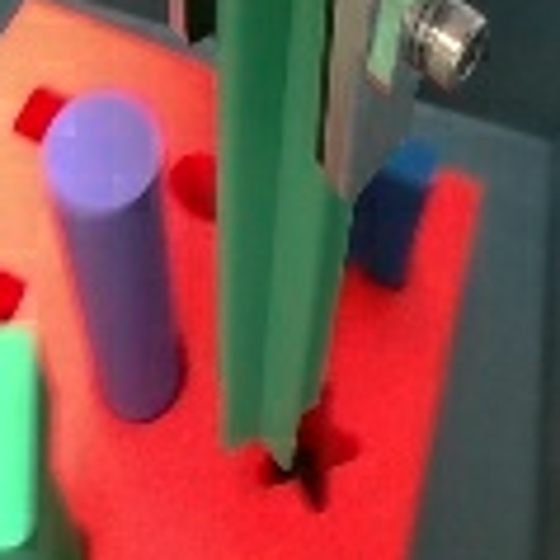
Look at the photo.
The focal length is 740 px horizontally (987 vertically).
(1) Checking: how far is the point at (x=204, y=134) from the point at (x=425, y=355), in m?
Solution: Looks like 0.121 m.
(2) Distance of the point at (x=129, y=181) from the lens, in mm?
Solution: The camera is 192 mm from the point at (x=129, y=181).
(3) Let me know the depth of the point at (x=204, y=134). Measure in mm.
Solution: Somewhere near 328 mm.
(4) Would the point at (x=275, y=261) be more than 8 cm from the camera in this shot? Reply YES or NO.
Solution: YES
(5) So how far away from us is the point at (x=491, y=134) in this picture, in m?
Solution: Maybe 0.402 m.
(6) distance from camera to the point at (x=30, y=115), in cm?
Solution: It's roughly 32.6 cm from the lens.
